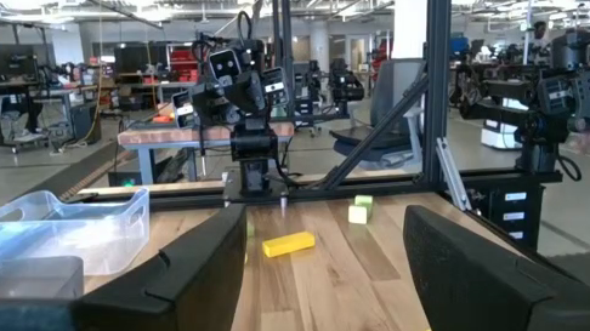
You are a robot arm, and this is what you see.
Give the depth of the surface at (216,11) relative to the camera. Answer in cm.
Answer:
approx. 478.3 centimetres
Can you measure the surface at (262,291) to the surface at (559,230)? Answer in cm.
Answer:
approx. 274.5 centimetres
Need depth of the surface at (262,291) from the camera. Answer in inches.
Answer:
approx. 18.9 inches
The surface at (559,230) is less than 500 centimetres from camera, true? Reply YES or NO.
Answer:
YES
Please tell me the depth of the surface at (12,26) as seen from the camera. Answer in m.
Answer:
approx. 4.722 metres
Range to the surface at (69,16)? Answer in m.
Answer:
approx. 4.691 metres
